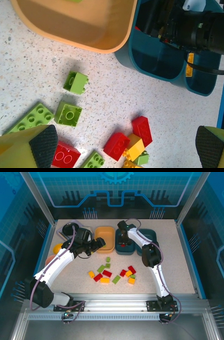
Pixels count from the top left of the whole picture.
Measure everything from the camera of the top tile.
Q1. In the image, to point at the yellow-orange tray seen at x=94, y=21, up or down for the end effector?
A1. It's up.

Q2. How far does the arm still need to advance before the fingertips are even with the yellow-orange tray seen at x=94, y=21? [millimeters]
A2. Around 234mm forward.

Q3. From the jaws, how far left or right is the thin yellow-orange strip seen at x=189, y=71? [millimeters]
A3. Maybe 169mm to the right.

